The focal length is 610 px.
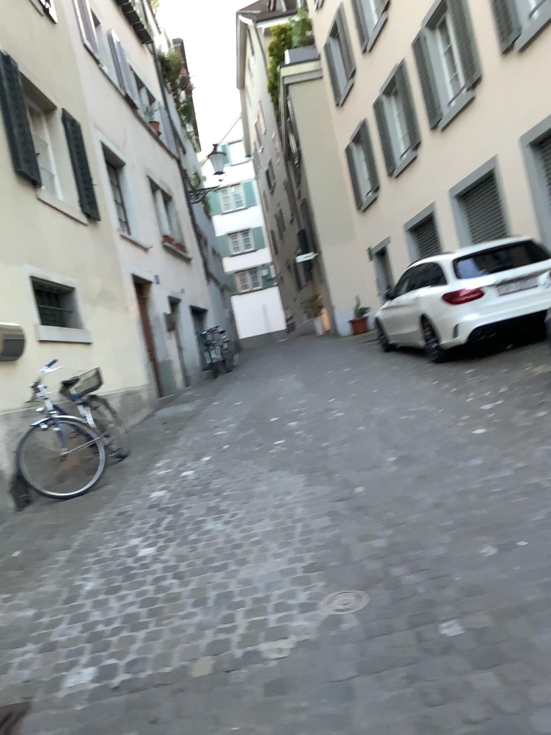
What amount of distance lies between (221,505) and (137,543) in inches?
23.8

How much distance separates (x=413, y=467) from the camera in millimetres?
3869

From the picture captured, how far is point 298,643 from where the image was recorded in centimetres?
221

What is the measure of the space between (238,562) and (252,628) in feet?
2.08

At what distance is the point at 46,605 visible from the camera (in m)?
2.99

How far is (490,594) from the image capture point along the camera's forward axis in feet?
7.41

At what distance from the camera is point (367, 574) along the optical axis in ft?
8.57

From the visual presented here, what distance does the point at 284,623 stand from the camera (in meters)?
2.36

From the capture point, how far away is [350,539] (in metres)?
3.01

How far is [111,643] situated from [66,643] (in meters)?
0.23

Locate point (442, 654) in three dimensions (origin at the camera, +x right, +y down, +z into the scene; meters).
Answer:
(0.54, 0.95, 1.98)

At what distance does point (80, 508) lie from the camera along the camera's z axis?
449 centimetres

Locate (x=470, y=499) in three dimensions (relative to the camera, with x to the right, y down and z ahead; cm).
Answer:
(101, 72, 316)

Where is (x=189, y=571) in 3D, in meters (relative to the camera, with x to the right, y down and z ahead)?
(-0.42, 1.04, 3.01)

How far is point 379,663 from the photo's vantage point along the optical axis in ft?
6.60
